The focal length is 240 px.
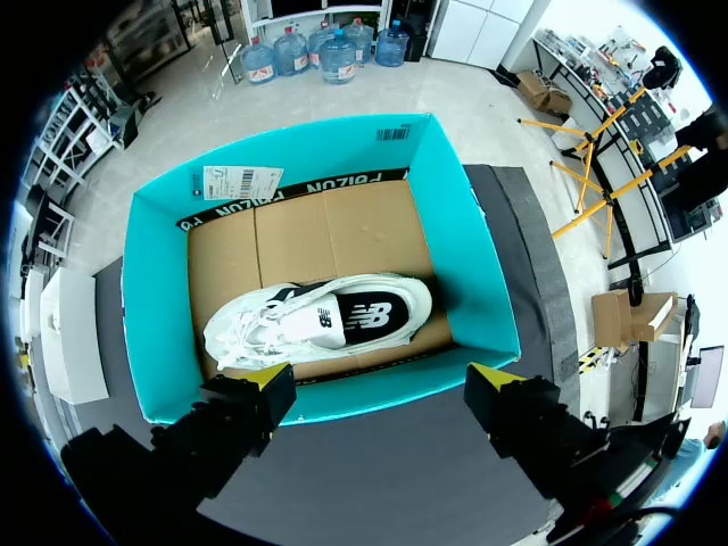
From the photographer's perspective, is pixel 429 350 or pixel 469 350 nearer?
pixel 469 350

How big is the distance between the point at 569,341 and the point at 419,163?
445 mm

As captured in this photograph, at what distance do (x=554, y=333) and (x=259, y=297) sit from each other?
0.494 meters

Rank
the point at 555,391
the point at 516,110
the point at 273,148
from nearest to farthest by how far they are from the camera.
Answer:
the point at 555,391
the point at 273,148
the point at 516,110

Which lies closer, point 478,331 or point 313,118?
point 478,331

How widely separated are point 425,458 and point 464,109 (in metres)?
2.120

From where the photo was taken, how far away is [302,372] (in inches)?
11.74

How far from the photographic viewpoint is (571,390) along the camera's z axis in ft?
1.142

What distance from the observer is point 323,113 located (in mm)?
1315

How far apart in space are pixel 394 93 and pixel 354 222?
5.667 ft

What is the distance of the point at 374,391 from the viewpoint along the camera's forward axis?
199 millimetres

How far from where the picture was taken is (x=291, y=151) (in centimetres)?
24.2

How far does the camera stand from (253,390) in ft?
0.232

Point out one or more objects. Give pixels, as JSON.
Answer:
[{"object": "teal shoebox", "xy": [154, 330]}]

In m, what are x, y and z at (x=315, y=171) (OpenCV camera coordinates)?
(-0.089, -0.148, 0.294)

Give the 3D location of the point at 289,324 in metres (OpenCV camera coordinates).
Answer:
(-0.094, 0.046, 0.229)

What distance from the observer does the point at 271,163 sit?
0.815 feet

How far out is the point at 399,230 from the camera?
354mm
